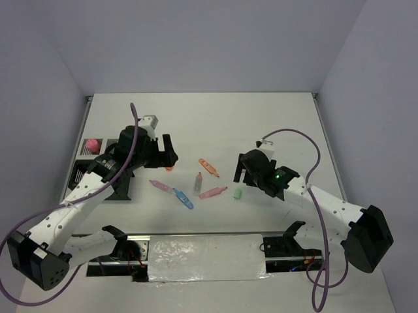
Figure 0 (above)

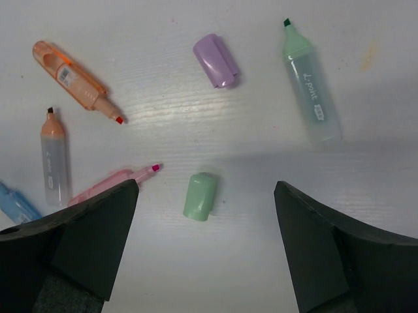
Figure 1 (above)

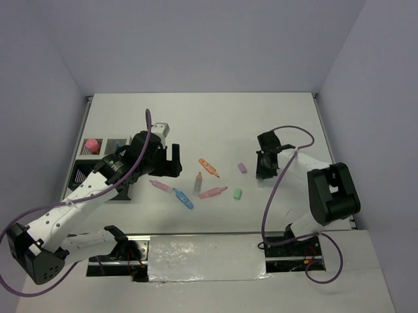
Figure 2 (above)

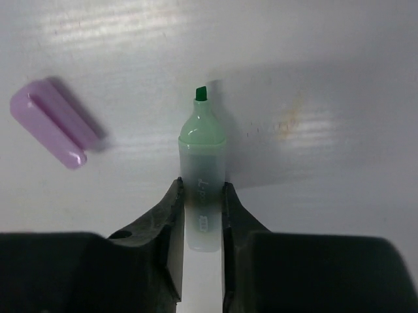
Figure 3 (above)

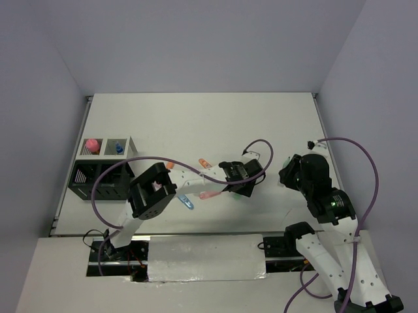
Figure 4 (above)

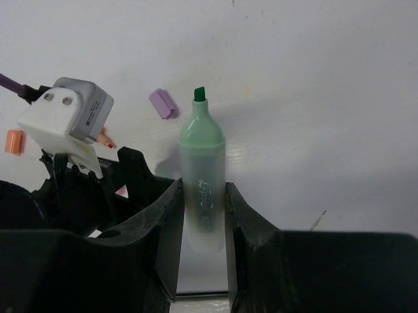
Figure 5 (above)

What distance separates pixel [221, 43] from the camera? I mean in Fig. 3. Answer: 114 millimetres from the camera.
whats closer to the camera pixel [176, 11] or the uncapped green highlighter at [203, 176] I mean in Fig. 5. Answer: The uncapped green highlighter at [203, 176] is closest.
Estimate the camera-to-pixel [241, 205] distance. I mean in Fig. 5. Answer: That's 105 millimetres.
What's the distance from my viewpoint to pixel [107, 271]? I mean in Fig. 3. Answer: Pixel [107, 271] sits about 49 millimetres away.
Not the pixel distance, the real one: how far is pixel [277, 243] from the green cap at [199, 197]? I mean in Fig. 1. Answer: Approximately 84 millimetres.
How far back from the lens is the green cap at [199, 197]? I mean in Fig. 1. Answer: It's about 230 millimetres away.
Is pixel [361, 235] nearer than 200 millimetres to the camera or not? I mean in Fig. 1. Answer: yes
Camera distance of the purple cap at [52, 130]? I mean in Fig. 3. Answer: About 124 millimetres from the camera.
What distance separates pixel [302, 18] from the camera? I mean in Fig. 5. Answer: Close to 307 millimetres.
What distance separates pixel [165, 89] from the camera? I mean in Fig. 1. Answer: It's roughly 235 millimetres from the lens.
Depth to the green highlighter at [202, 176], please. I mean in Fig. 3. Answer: Looks like 132 millimetres.
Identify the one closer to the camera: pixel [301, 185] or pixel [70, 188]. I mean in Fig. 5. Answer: Pixel [70, 188] is closer to the camera.
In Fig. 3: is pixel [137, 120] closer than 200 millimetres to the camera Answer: yes
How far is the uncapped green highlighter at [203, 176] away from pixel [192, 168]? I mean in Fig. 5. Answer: Somewhere around 7 millimetres.
